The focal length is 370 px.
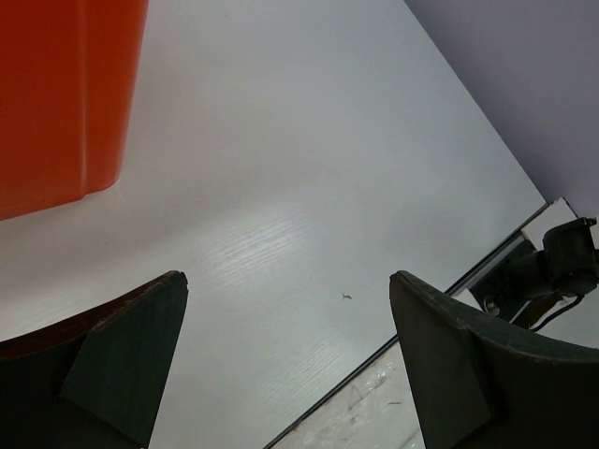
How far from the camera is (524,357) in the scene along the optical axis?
2.21 inches

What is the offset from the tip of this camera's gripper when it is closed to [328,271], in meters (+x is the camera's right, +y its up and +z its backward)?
(0.037, -0.034, -0.291)

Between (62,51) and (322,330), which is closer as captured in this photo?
(62,51)

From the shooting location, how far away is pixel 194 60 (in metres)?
0.470

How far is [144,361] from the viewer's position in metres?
0.108

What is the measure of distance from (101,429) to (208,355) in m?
0.275

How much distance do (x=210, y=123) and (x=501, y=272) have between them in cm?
48.1

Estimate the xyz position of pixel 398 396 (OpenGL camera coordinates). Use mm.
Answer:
(111, -191, -419)

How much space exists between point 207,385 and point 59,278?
6.40 inches

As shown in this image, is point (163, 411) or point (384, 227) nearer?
point (163, 411)

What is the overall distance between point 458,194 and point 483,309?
0.633 ft

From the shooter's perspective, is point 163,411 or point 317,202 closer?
point 163,411

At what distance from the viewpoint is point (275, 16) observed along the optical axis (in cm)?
57.4

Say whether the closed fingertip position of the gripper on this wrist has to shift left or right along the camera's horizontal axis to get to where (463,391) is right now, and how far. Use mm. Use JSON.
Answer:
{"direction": "right", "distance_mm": 41}

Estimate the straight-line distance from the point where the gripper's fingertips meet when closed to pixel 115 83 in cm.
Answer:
18.5

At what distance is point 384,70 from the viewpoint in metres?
0.646

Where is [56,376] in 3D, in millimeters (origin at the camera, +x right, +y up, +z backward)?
(-48, -29, -71)

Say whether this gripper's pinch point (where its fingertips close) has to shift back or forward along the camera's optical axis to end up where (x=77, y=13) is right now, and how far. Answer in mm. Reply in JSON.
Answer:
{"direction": "forward", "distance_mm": 29}

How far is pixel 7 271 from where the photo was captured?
303mm

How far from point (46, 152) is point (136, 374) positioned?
0.231m

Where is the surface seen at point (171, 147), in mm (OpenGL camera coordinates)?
(-147, 93, -411)

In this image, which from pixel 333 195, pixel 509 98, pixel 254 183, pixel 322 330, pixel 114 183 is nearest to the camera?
pixel 114 183

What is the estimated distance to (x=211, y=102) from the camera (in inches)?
18.03

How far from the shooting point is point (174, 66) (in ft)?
1.487

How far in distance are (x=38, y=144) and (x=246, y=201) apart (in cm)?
21.4

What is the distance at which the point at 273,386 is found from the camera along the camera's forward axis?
364 millimetres

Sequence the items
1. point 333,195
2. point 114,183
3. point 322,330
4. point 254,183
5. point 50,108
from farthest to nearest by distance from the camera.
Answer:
point 333,195 → point 254,183 → point 322,330 → point 114,183 → point 50,108
